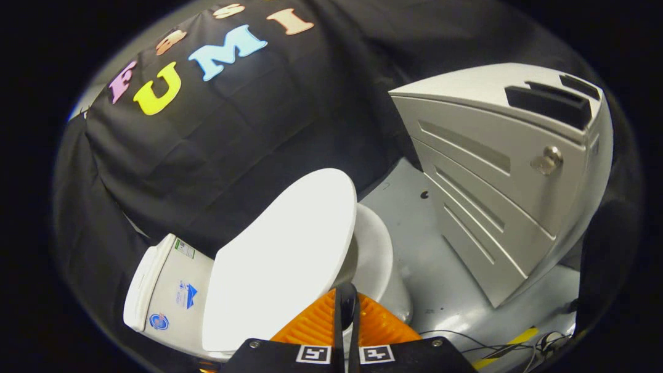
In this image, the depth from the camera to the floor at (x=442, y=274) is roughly 484 millimeters.
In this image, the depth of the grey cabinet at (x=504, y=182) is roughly 167 millimeters.
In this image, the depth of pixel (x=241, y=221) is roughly 1075 millimeters.
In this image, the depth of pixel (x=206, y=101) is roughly 810 millimeters.
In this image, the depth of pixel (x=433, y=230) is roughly 619 millimeters.
